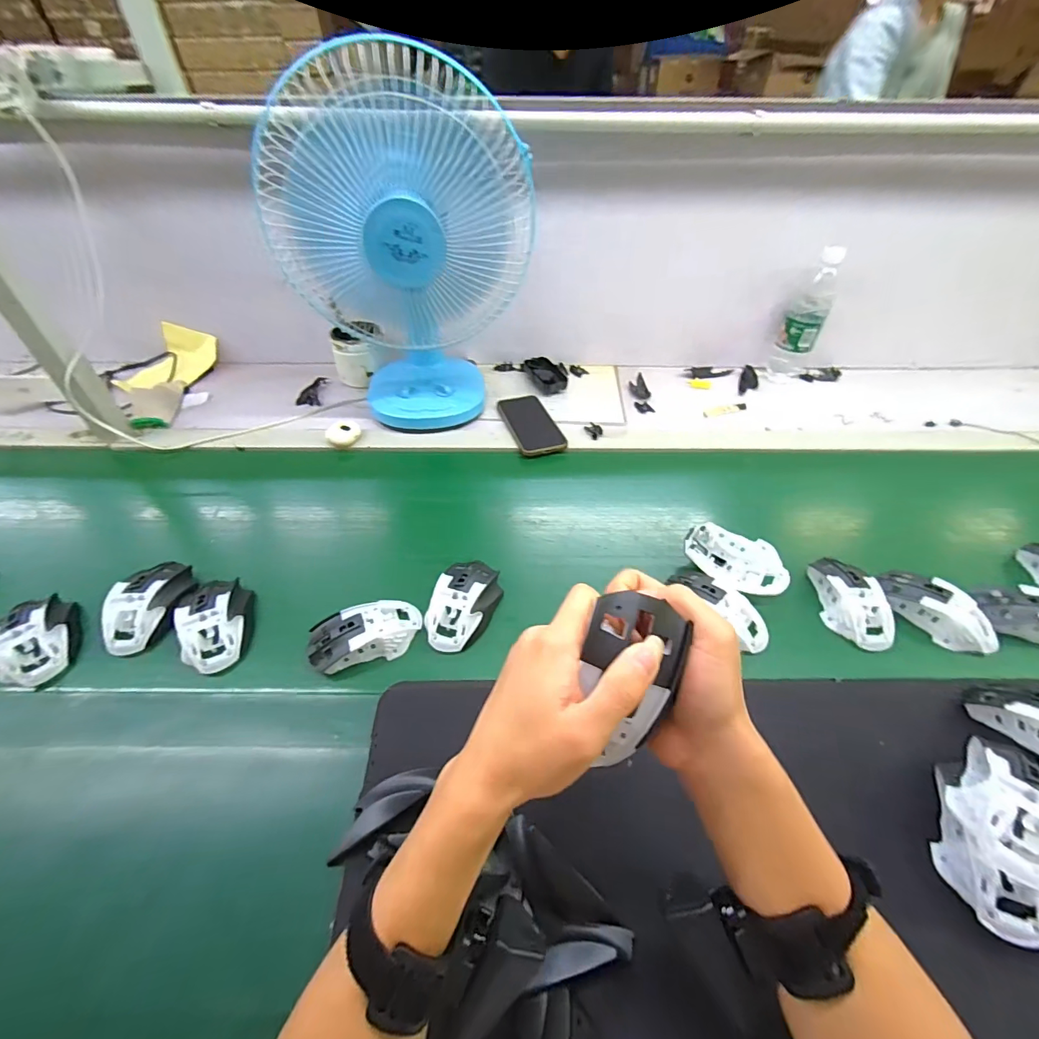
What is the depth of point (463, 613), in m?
0.496
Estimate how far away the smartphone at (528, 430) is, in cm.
77.8
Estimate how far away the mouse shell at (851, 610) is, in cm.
51.2
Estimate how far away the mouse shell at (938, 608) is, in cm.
50.6
